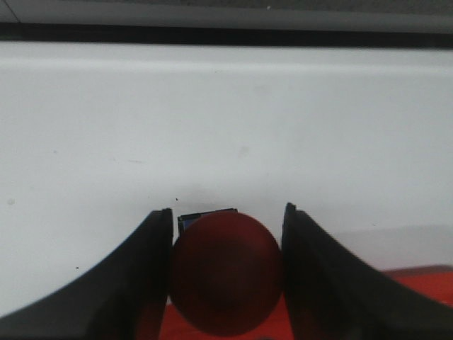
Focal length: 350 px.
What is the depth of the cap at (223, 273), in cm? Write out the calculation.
Actual span ≈ 3.5 cm
Edge pixels: (170, 273), (282, 273)
Span in the image = 282 - 170 = 112 px
Depth = focal length × actual span / span in the image = 350 × 3.5 / 112 = 10.9 cm
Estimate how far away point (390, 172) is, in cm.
27.8
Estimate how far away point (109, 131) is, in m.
0.254
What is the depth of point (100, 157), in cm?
25.0
